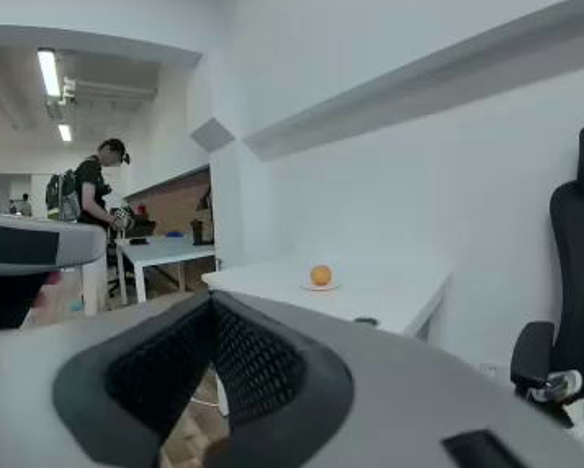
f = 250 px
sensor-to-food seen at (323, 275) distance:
0.93 metres.
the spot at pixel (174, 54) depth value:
1.27 metres.
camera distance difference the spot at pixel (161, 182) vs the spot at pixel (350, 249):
1.60 metres.
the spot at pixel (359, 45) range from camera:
0.82 metres.
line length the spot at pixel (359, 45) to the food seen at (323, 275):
0.90 metres.
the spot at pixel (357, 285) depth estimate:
0.92 metres.
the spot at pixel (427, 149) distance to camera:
0.92 metres.
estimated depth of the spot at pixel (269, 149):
1.53 metres.
